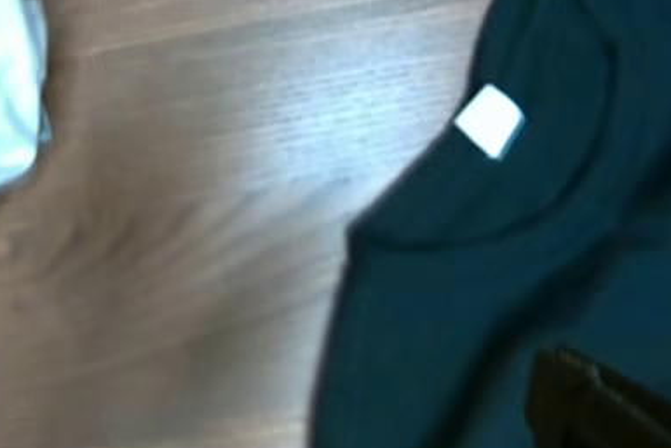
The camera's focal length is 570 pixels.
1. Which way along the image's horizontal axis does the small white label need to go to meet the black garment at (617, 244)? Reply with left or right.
Right
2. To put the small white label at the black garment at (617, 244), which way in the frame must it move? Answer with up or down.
Down
